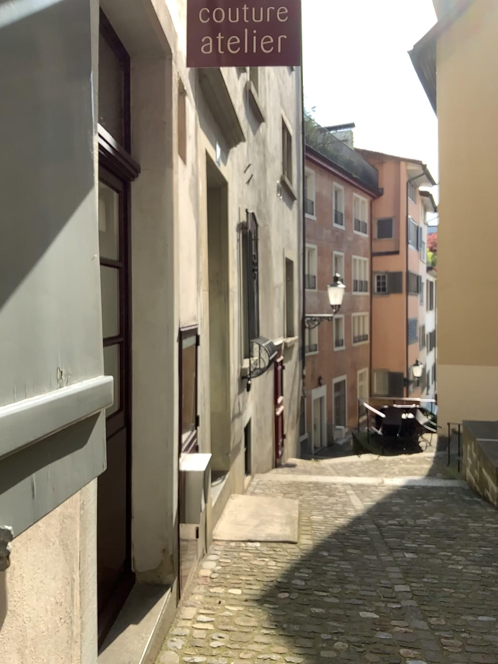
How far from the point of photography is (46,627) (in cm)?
132

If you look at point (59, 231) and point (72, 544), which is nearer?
point (59, 231)

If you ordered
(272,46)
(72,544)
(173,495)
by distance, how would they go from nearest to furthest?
(72,544), (272,46), (173,495)

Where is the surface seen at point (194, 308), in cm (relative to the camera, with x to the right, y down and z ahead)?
(-33, -13, 331)

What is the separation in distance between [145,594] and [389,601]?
1408 mm

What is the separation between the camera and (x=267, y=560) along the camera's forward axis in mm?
3754

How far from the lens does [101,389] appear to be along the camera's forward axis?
4.28 ft

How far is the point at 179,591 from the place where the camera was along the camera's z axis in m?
3.07

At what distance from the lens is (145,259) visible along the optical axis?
282cm

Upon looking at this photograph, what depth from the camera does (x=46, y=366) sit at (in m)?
1.09

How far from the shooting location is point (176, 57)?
2.83 m

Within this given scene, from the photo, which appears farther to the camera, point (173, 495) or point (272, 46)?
point (173, 495)

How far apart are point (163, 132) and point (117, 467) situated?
172cm

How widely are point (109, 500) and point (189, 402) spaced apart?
3.21 ft

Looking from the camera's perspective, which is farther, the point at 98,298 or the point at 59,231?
the point at 98,298

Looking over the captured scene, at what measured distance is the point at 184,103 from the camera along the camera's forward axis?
126 inches

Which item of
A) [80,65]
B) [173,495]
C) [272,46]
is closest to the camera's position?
[80,65]

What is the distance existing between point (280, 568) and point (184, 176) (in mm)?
2537

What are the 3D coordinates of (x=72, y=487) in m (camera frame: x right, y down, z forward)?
(-0.38, 0.34, 1.20)

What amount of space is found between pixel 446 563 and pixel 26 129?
3.85 meters

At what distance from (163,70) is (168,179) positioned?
534 mm

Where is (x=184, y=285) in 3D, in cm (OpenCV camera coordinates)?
(-37, -25, 313)

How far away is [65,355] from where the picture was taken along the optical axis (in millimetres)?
1164
